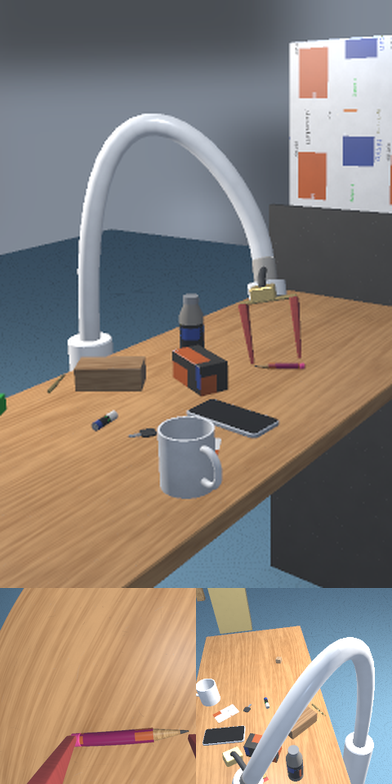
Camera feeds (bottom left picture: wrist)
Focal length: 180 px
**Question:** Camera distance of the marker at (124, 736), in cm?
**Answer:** The marker at (124, 736) sits about 12.4 cm away.

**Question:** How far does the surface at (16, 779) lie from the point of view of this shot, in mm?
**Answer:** I'd estimate 170 mm.

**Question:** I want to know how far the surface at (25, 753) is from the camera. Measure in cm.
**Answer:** 16.7 cm.

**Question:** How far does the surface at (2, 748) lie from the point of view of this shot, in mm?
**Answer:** Somewhere near 180 mm.

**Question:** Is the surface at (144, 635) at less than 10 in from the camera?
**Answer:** yes

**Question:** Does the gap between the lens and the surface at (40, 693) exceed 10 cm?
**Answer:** yes

